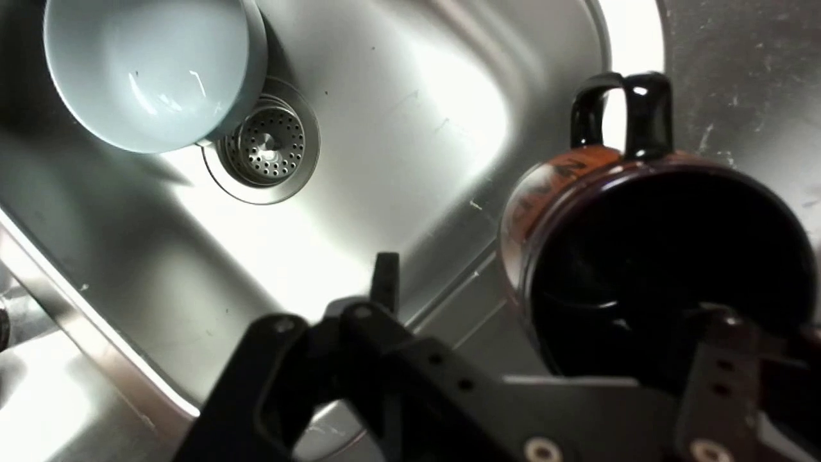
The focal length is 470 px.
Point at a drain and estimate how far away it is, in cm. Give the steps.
Position in the image: (260, 162)
Endpoints: (228, 193), (308, 108)
Span in the image = sqrt((308 - 228)^2 + (193 - 108)^2) = 117 px
True span ≈ 10.9 cm
Distance from the camera = focal length * true span / span in the image = 470 * 10.9 / 117 = 43.8 cm
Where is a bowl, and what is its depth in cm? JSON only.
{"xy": [158, 61], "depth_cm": 43.2}
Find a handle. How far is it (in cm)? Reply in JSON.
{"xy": [648, 94], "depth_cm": 14.6}
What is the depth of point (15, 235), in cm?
31.9
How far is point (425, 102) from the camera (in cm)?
39.3
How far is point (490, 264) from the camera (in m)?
0.256
